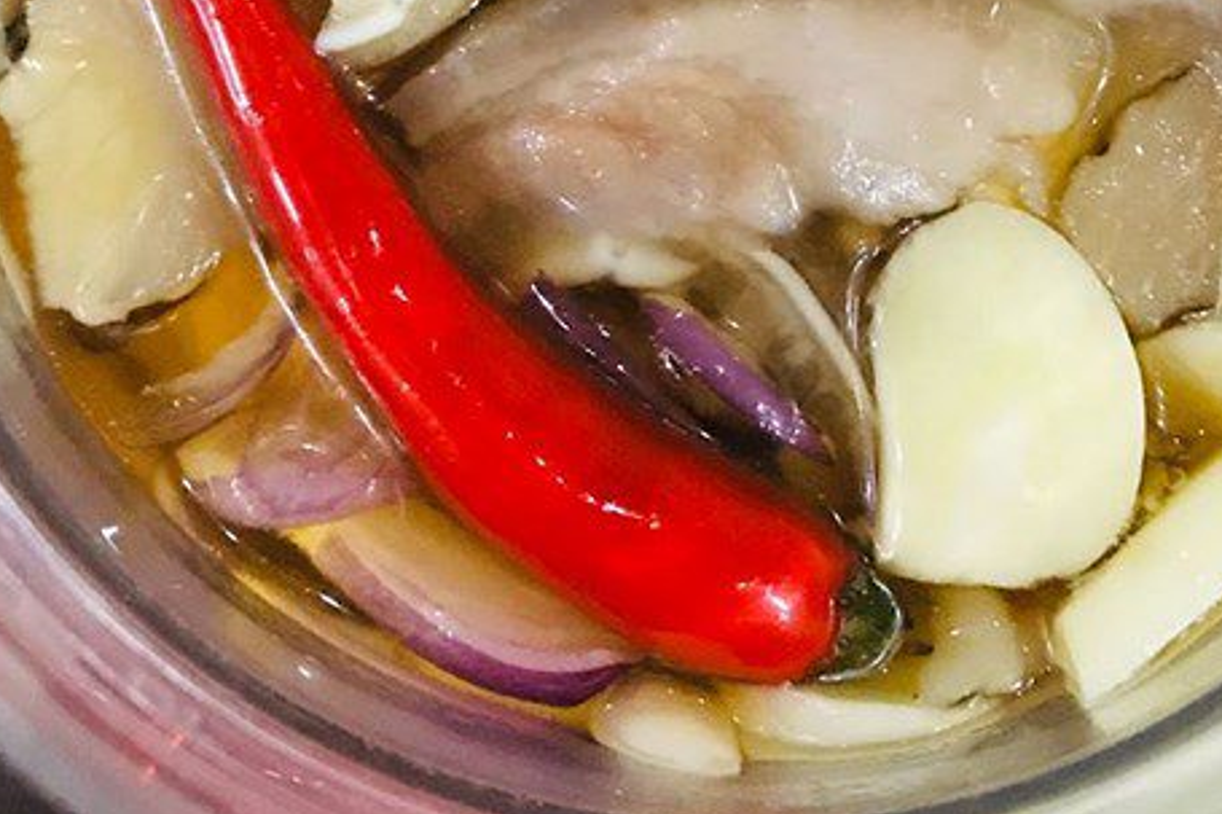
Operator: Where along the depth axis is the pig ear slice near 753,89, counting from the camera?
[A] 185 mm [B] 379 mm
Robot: A
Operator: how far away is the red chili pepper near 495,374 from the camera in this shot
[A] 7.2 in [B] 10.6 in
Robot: A
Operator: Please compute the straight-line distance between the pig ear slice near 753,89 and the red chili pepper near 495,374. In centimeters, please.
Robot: 2.0 cm
